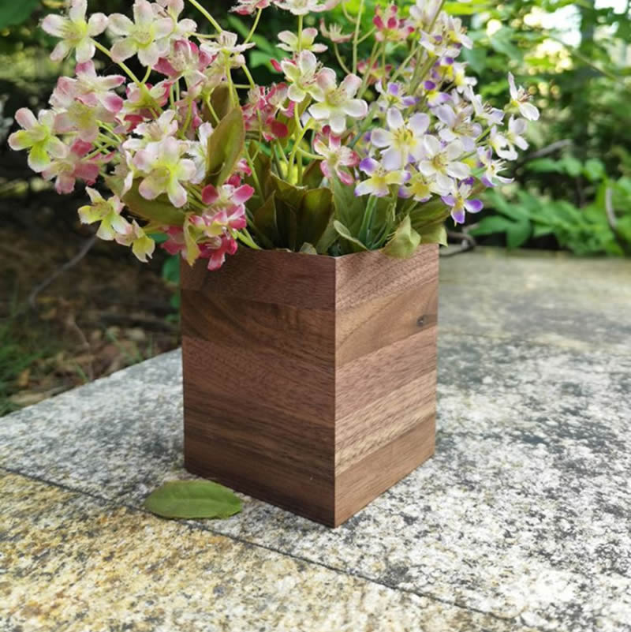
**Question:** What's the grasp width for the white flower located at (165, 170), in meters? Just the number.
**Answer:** 0.022

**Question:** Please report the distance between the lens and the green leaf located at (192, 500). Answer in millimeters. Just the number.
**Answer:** 451

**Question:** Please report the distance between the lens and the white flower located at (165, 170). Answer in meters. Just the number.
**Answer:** 0.382

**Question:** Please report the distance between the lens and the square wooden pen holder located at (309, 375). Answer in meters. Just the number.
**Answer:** 0.428

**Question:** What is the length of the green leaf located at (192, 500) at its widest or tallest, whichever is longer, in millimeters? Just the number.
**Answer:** 38

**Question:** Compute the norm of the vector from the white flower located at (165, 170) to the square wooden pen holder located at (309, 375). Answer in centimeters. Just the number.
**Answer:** 9.7

